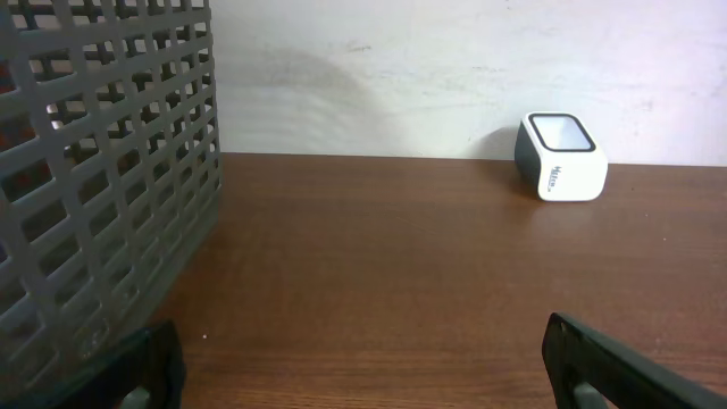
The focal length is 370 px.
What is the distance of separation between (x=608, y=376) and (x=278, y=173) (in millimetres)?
530

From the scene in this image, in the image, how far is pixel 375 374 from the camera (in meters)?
0.272

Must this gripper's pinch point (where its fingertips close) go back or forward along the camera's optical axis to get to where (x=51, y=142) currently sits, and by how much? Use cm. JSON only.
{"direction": "forward", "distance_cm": 9.1}

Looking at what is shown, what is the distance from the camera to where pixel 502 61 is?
1.796 feet

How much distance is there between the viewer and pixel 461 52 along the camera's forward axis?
54.4cm

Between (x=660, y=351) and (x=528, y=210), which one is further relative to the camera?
(x=528, y=210)

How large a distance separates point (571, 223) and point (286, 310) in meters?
0.355

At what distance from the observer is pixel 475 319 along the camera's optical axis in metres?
0.317

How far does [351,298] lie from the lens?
339 millimetres

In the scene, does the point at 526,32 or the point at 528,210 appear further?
the point at 526,32

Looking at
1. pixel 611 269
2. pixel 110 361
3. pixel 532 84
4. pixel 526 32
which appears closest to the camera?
pixel 110 361

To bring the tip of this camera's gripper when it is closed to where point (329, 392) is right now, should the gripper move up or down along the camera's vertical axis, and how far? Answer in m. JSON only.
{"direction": "down", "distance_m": 0.098}

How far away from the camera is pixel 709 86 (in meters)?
0.549

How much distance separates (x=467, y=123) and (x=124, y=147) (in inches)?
19.17

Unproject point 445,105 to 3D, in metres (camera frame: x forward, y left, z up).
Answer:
(0.582, -0.128, 0.159)

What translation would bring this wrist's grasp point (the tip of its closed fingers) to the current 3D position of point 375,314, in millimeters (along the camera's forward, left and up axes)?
(227, -10, -61)

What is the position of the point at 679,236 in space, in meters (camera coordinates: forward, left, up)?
(0.427, -0.369, -0.037)

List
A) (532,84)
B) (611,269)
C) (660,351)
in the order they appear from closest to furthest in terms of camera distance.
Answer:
(660,351), (611,269), (532,84)

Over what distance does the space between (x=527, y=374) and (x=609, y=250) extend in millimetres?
213

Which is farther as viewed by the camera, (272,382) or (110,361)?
(272,382)

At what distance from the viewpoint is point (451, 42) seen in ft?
1.766

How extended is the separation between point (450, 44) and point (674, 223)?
37.6cm

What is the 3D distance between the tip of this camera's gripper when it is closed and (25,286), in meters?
0.186

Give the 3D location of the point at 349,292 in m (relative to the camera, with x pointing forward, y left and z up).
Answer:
(0.344, 0.014, -0.081)

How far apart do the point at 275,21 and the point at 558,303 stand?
517mm

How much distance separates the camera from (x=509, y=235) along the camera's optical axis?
0.428 meters

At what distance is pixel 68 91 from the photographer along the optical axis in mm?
193
